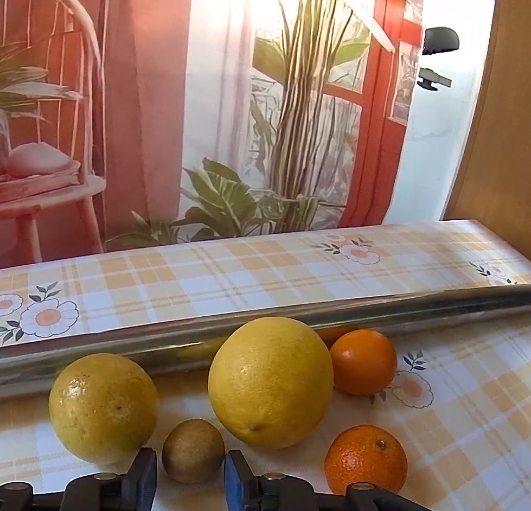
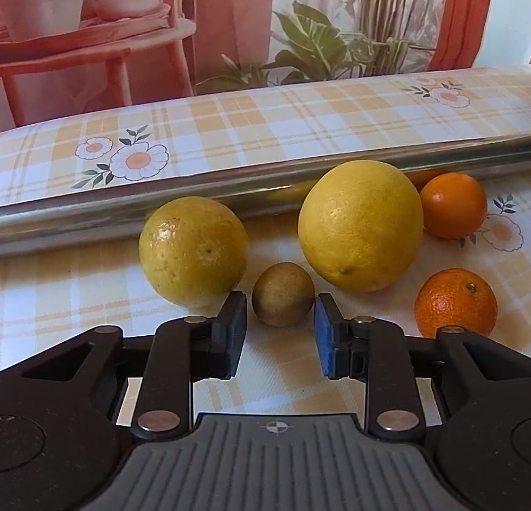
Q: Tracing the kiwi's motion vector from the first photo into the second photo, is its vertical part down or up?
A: up
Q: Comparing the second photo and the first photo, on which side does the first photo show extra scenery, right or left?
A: right
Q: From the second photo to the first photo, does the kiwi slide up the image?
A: no
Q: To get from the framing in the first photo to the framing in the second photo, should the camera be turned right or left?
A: left
